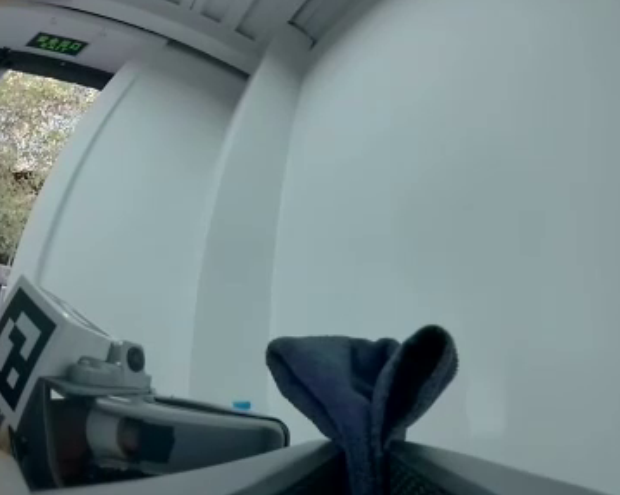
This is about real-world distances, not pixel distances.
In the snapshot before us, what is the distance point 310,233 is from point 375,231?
0.721 ft

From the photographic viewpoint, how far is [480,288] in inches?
10.67

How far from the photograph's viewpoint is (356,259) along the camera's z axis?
479 mm

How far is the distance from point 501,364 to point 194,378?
59.4cm

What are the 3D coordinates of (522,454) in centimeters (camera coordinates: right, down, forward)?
(21.2, 20.3, 15.3)

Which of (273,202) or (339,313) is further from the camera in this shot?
(273,202)

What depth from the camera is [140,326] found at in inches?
30.67

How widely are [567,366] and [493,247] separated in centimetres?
16.6

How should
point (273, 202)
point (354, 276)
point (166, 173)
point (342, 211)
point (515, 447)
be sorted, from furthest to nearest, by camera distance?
point (166, 173), point (273, 202), point (342, 211), point (354, 276), point (515, 447)

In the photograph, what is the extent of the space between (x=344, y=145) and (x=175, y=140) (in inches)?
32.91

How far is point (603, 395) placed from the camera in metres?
0.12

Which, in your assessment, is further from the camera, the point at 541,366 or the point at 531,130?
the point at 531,130

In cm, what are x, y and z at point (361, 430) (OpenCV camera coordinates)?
(1.7, 6.6, 7.8)

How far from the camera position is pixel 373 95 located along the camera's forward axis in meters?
0.65

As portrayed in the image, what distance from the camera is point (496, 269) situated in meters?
0.26

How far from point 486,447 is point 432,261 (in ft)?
0.83

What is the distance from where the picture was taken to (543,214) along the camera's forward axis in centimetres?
23.7

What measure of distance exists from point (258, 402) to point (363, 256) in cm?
44.3

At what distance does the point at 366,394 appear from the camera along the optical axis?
8.8 cm

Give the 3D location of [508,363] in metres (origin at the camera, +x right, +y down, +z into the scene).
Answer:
(0.213, 0.117, 0.210)

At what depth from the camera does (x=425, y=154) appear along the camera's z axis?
0.43 metres

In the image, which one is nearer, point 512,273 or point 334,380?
point 334,380

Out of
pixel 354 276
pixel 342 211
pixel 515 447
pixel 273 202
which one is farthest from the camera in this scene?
pixel 273 202
